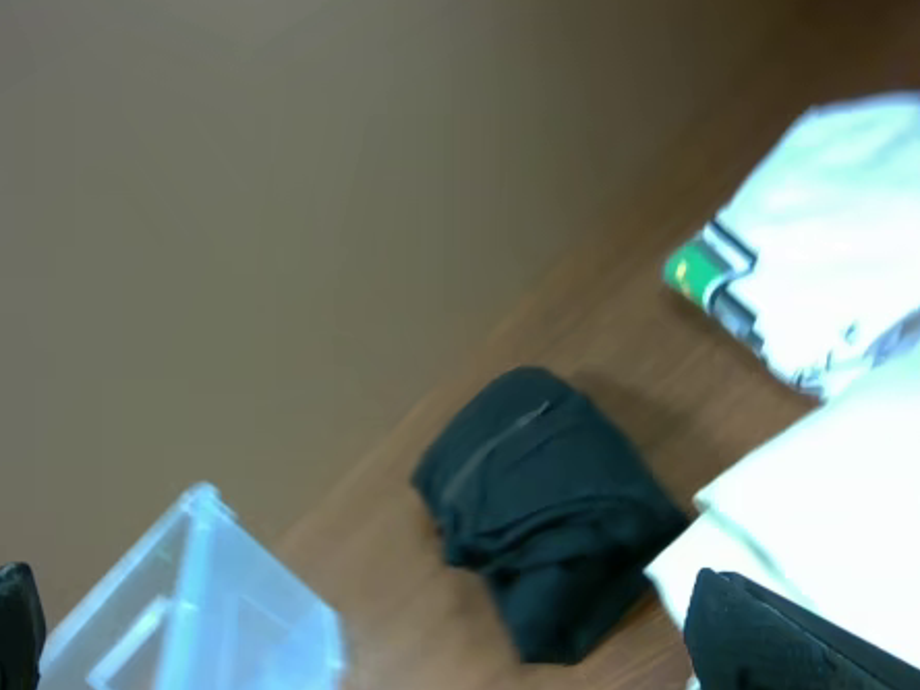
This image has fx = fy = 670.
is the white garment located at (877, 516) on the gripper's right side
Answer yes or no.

yes

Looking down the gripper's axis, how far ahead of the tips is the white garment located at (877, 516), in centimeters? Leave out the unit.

8.9

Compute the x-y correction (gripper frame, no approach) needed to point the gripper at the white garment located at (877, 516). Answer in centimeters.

14.7 right, 5.5 down

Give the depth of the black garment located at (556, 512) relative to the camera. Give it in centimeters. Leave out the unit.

29.4

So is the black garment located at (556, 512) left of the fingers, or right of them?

right

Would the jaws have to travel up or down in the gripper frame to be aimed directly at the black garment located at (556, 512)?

down

